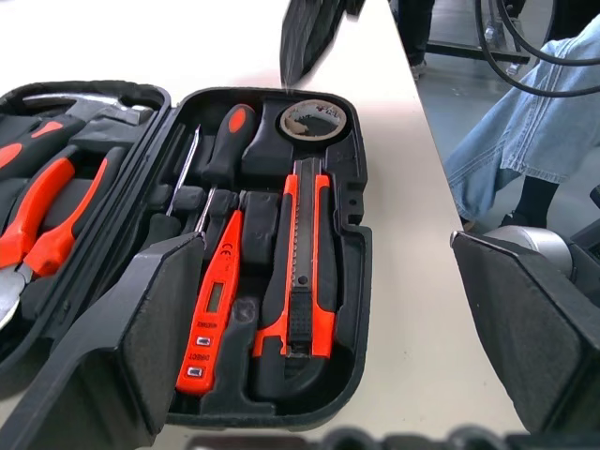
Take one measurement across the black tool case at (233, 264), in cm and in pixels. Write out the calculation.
Real size ~ 15.8 cm
Edges: (64, 264), (370, 264)
Size in pixels = 370 - 64 = 306 px
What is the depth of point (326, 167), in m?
0.25
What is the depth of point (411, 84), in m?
0.37
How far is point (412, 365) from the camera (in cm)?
18.6
